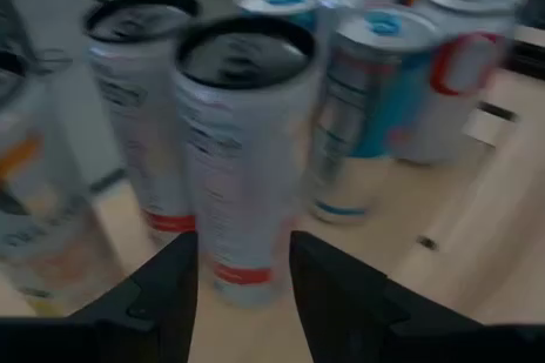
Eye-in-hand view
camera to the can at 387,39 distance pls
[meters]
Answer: 0.183 m
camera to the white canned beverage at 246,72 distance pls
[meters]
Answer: 0.133 m
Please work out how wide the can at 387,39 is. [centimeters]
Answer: 4.7 cm
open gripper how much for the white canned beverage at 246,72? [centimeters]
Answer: 4.9 cm
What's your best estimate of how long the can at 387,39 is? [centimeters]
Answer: 13.8 cm
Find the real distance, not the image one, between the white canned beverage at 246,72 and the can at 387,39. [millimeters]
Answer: 93 mm
